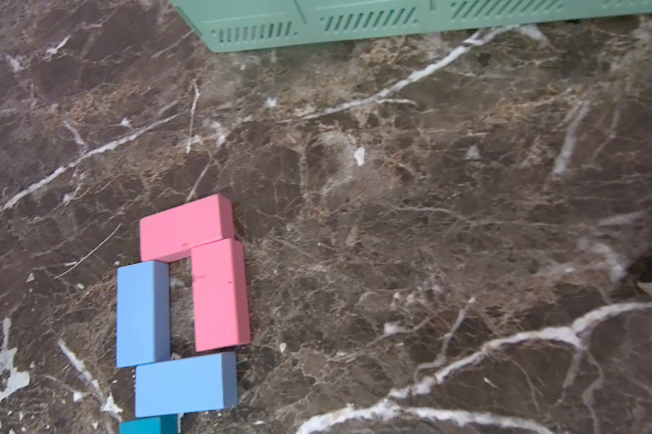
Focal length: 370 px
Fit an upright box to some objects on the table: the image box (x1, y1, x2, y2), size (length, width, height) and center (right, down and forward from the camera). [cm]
pink block: [140, 195, 234, 263], [6.3, 3.1, 1.6], [-8.8, 1.2, 25.0] cm

